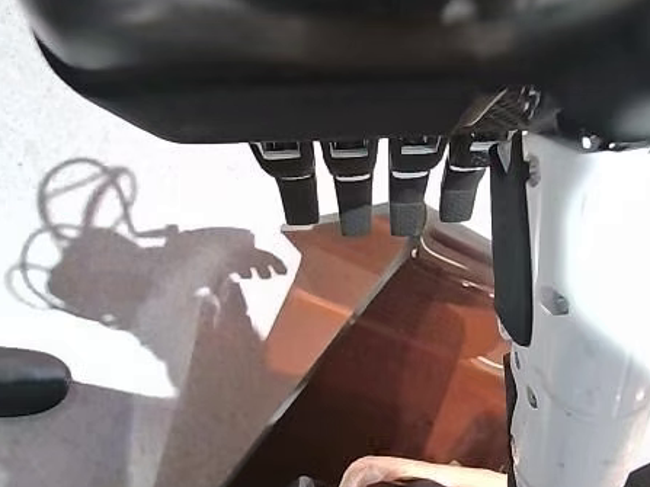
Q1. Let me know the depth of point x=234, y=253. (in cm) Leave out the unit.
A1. 56.2

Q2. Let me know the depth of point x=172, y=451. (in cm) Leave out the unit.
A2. 50.6

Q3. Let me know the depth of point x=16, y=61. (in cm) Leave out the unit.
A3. 51.0

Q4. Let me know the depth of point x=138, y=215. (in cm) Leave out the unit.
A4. 52.8

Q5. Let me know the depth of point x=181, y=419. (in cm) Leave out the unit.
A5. 51.4

